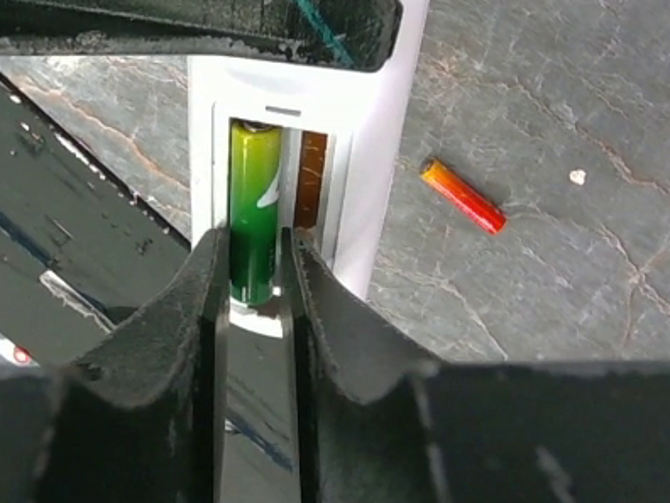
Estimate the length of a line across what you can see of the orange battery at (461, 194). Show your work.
True size ≈ 4.4 cm
Opposite edges: (423, 163), (502, 227)
Apparent size = √((502 − 423)² + (227 − 163)²) = 102 px
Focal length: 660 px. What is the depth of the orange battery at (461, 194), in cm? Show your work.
Distance from the camera = focal length × true size / apparent size = 660 × 4.4 / 102 = 28.5 cm
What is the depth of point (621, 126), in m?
0.276
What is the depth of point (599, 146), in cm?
28.0
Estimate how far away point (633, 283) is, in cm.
29.7
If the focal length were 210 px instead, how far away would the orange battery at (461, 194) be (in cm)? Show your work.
Distance from the camera = focal length × true size / apparent size = 210 × 4.4 / 102 = 9.1 cm
